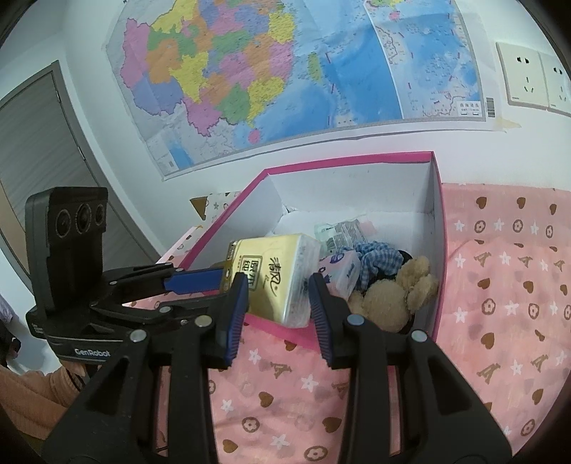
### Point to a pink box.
(349, 159)

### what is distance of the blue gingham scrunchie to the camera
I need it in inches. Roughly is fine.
8in

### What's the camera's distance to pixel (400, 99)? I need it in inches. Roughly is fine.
9in

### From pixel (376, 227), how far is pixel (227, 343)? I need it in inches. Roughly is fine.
12in

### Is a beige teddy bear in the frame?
yes

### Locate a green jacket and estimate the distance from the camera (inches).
not visible

